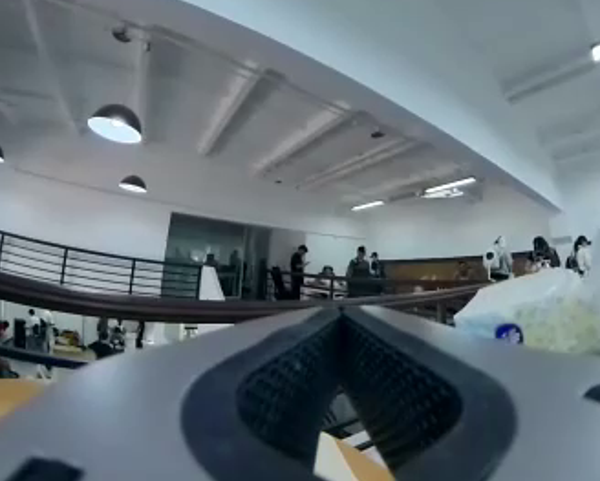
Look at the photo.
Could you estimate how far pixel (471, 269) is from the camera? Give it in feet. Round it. 16 feet.
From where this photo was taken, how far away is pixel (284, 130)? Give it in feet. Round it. 14 feet.
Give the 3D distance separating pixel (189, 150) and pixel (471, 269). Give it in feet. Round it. 20 feet.
